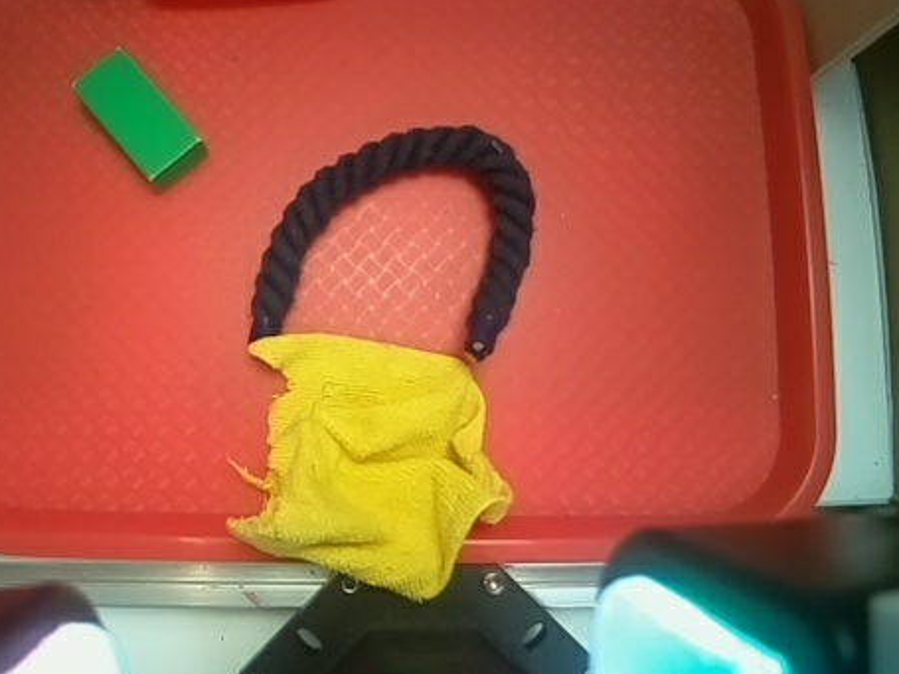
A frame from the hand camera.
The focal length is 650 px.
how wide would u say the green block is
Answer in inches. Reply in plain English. To grasp the green block, the gripper must open about 1.2 inches.
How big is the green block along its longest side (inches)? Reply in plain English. A ruler laid along the green block would read about 2.5 inches.
